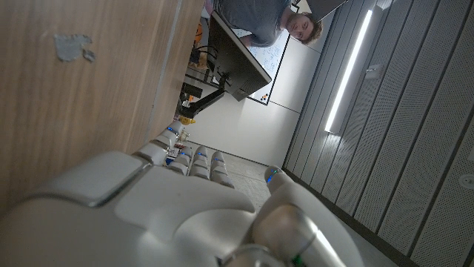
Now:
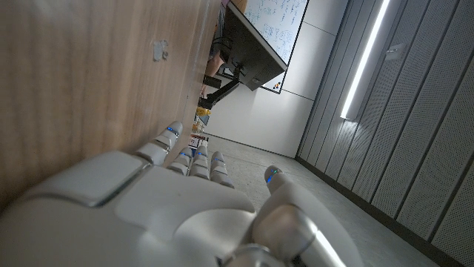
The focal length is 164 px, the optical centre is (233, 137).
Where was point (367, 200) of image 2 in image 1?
[350, 213]
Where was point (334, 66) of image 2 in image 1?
[319, 81]
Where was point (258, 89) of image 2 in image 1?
[246, 100]
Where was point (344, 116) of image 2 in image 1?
[327, 129]
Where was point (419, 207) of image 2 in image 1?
[398, 221]
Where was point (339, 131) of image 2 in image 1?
[323, 144]
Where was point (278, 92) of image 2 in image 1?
[266, 103]
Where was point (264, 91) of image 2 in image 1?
[252, 102]
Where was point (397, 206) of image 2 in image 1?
[378, 220]
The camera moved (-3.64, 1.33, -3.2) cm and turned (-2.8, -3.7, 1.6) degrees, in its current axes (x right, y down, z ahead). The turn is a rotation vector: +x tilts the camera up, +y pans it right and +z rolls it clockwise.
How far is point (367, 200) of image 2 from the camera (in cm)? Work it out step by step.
Match in image 1: (350, 213)
Lens distortion: small, but non-square pixels can throw off triangulation
Depth ~ 146.6 cm
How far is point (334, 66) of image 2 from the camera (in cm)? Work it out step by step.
Match in image 1: (319, 81)
Lens distortion: small, but non-square pixels can throw off triangulation
Depth ~ 226.7 cm
